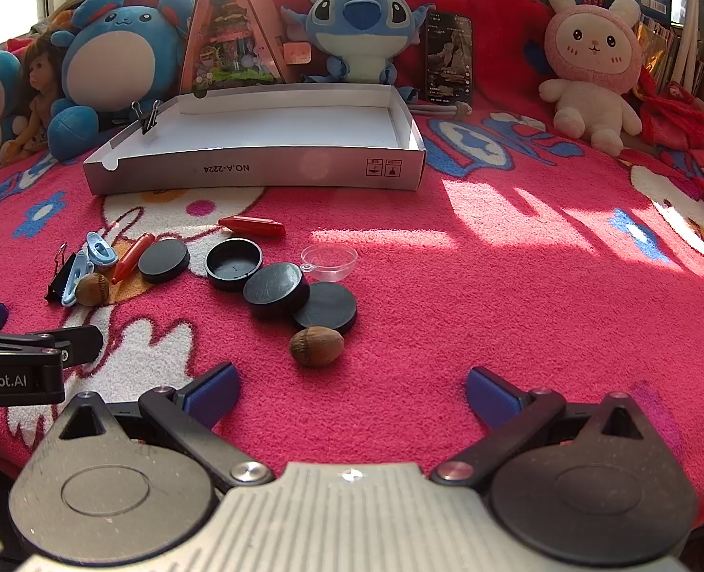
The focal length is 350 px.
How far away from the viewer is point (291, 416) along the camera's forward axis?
5.40 inches

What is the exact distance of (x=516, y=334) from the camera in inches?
6.63

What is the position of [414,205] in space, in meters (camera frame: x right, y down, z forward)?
(0.046, -0.059, 0.254)

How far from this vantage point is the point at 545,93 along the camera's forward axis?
43.4cm

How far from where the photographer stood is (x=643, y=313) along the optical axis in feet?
0.583

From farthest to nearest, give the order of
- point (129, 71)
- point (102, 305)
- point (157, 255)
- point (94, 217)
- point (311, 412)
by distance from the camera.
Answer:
point (129, 71), point (94, 217), point (157, 255), point (102, 305), point (311, 412)

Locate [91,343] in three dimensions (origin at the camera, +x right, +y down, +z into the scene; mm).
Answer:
(-128, 28, 137)

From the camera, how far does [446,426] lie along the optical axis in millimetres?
135

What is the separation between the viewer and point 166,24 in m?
0.361

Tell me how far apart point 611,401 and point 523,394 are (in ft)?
0.095

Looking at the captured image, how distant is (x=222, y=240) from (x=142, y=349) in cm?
9.0

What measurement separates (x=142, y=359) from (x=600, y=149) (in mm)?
561

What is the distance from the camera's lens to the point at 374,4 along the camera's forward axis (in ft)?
1.107

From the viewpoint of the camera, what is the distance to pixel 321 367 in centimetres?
15.5

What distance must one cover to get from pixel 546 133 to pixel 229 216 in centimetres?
42.0

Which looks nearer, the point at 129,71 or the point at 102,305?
the point at 102,305

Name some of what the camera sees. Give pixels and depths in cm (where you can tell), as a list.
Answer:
- brown nut (316,346): 15.0 cm
- clear little cup (329,262)
- black round lids (276,290): 17.0 cm

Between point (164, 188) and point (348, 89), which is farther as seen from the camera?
point (348, 89)
